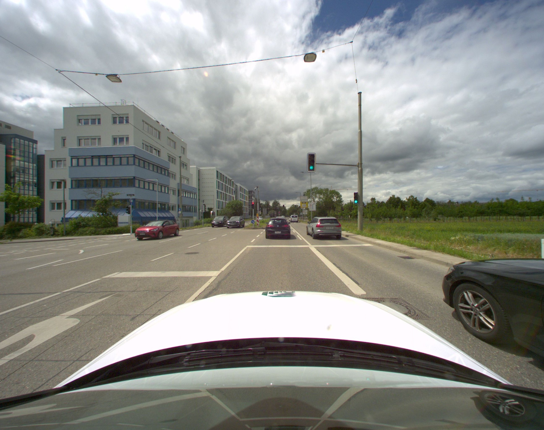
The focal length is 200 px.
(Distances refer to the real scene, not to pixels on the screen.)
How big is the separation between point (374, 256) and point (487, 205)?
6945 centimetres

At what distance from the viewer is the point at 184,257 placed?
781cm

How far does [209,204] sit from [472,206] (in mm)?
77325

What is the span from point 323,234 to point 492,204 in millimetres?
66955

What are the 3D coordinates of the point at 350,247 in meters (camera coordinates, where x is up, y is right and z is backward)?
(-1.59, 3.61, -9.79)

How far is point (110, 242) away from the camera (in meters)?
14.6

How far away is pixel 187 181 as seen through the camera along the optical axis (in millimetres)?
54677

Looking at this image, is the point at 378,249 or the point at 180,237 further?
the point at 180,237

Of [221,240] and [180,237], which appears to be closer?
[221,240]

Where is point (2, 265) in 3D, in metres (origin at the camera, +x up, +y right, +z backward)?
(-1.91, -10.16, -7.57)

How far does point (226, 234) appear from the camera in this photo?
60.0 ft

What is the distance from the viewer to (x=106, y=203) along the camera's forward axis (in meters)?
25.7

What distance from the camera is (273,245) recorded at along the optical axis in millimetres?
10660

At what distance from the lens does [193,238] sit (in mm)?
14660

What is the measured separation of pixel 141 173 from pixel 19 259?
101 ft

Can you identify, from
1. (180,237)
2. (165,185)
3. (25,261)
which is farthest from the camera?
(165,185)

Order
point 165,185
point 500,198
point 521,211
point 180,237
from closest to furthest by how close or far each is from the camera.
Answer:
point 180,237, point 165,185, point 521,211, point 500,198

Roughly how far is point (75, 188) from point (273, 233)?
4036cm

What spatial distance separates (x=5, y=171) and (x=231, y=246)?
199ft

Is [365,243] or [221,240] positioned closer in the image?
[365,243]

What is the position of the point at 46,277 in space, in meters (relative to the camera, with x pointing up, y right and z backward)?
(-1.71, -6.26, -5.55)

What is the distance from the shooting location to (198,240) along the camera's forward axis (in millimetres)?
13406

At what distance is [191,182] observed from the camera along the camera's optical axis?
5607 centimetres
